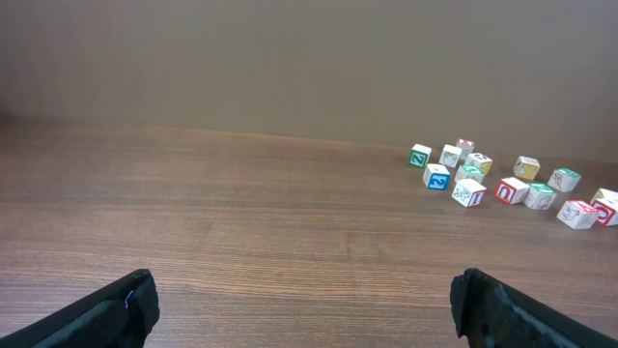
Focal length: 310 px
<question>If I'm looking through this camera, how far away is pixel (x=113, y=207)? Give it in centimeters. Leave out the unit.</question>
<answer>38.5</answer>
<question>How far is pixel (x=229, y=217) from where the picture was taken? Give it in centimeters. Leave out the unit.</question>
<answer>38.9</answer>
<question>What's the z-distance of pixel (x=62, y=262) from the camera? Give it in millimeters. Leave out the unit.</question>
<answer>305</answer>
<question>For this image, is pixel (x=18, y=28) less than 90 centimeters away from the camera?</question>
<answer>Yep.</answer>
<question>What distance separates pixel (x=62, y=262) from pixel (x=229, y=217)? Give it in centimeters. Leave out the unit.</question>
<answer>17.0</answer>
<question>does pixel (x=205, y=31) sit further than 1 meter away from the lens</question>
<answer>Nope.</answer>
